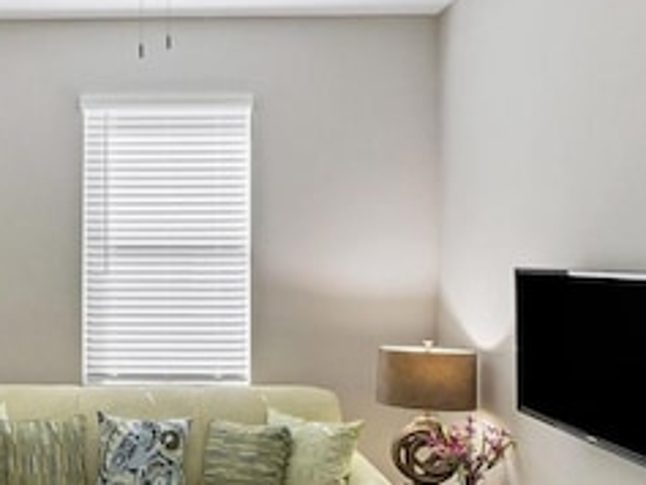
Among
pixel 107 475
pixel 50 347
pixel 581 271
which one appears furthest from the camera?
pixel 50 347

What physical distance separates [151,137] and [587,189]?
2165 millimetres

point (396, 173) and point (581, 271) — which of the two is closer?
point (581, 271)

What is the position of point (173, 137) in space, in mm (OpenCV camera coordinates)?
(-768, -534, 4424)

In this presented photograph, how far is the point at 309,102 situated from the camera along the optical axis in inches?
179

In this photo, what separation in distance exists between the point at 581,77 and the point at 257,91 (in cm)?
179

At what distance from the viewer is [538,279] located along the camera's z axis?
3.20 metres

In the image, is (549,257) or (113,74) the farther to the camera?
(113,74)

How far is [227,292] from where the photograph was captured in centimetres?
448

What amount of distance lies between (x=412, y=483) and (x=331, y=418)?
44 cm

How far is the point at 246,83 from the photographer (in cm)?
450

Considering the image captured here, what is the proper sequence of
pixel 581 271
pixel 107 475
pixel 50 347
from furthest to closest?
1. pixel 50 347
2. pixel 107 475
3. pixel 581 271

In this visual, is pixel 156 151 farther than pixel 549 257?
Yes

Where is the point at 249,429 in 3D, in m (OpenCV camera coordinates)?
(-0.33, 0.82, 3.87)

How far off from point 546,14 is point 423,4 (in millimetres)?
1088

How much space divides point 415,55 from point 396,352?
1.59 meters

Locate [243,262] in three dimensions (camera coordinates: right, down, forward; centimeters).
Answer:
(-41, 10, 448)

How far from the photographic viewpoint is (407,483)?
14.0 feet

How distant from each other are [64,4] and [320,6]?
1.24 metres

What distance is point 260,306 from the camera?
4.48 metres

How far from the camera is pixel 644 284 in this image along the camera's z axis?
259 centimetres

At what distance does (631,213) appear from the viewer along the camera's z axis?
113 inches

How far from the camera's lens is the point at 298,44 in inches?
179
